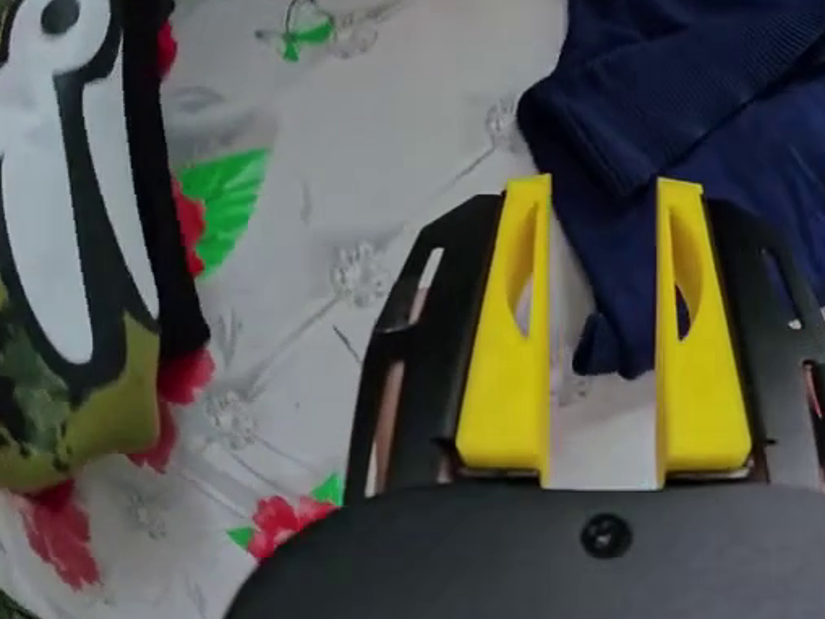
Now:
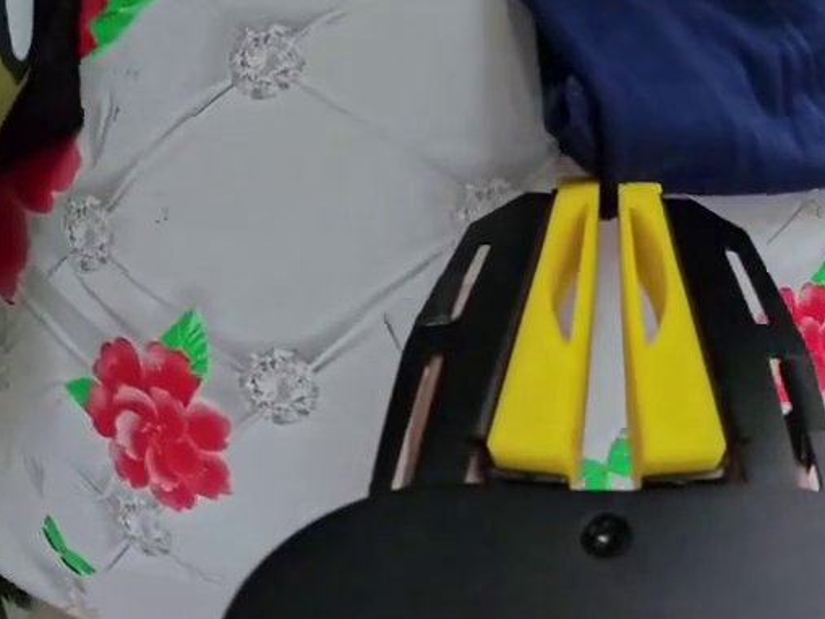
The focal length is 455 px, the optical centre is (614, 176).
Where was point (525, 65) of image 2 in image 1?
[574, 248]
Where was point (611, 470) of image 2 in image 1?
hidden
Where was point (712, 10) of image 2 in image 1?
[726, 160]
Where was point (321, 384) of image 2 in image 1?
hidden
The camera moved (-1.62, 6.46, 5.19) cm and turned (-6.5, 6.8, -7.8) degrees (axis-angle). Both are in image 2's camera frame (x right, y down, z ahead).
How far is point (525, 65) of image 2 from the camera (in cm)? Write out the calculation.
Same point in image 1: (574, 248)
Lens distortion: small
Without the rotation = (574, 248) rotated by (6.5, -6.8, 7.8) degrees = (514, 187)
Shift in y = 187 − 65 = 122 px
Pixels from centre = 187 − 176 = 11 px
Depth = (focal length × move down − pixels from centre × move ahead) / shift = (455 × 6.46 − 11 × 5.19) / 122 = (2939.3 − 57.09) / 122 = 2882.21 / 122 = 23.6 cm
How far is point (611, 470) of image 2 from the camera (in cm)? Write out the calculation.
Same point in image 1: hidden, so can't triangulate
Depth ≈ 21.5 cm
